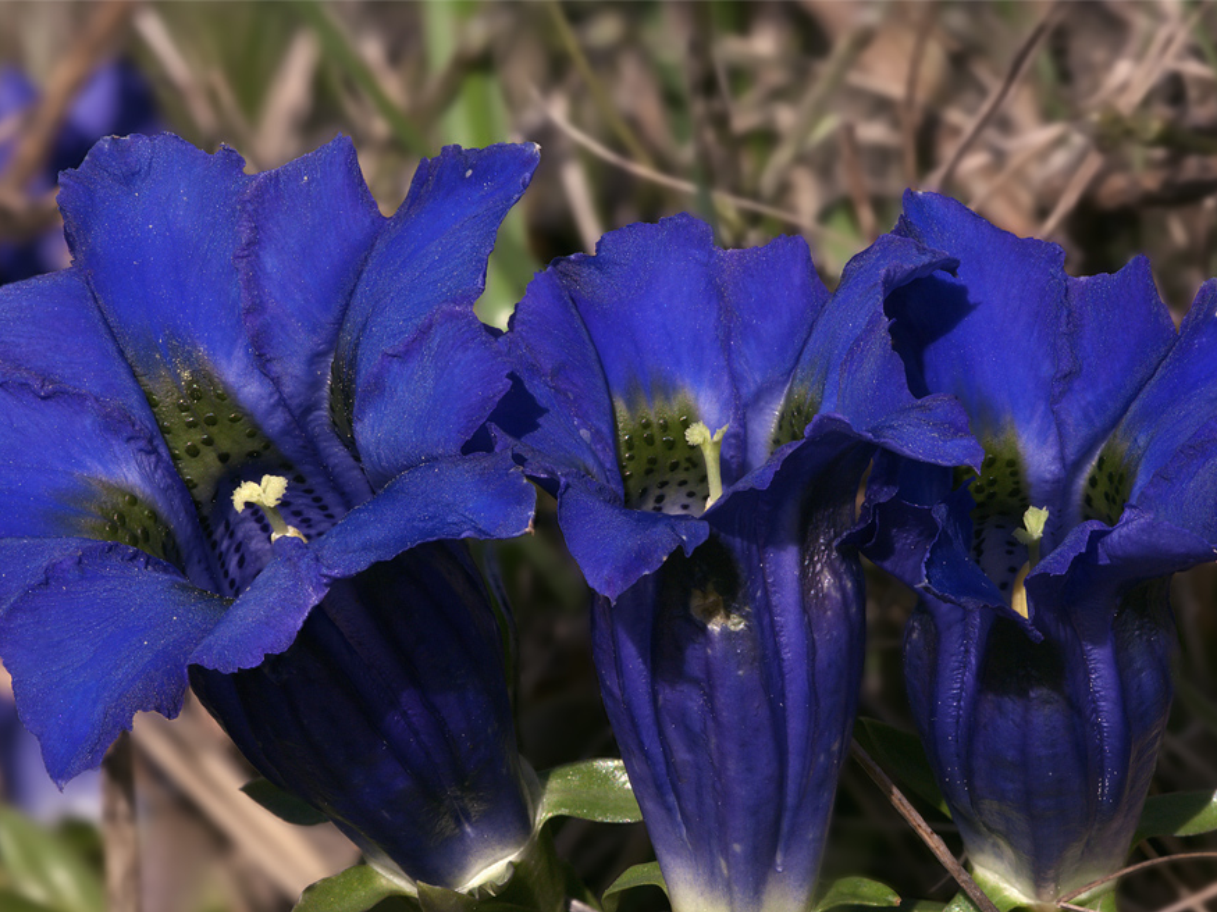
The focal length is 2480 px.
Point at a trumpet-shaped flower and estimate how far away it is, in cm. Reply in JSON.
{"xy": [726, 544], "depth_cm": 15.8}
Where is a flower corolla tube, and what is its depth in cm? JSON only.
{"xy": [239, 483], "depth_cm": 17.5}
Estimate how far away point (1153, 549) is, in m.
0.151
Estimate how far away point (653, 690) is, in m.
0.163
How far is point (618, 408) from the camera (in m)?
0.165
